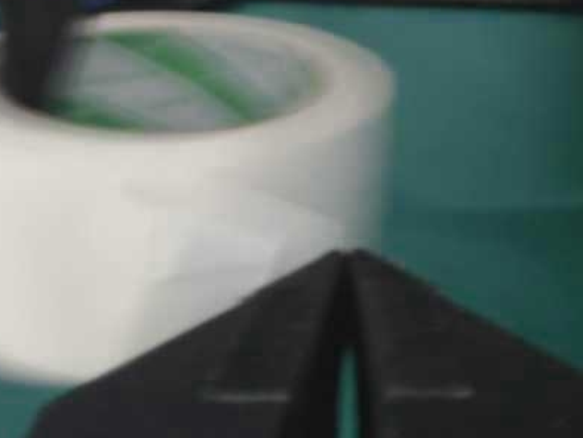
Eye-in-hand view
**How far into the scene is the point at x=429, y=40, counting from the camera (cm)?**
69.1 cm.

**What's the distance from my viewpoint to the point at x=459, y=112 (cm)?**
It's roughly 62.0 cm from the lens.

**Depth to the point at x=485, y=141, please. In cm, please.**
Somewhere near 59.7 cm.

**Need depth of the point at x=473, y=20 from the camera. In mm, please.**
About 725 mm.

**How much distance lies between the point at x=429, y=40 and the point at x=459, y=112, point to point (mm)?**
They're about 93 mm apart.

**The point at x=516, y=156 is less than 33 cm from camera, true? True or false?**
False

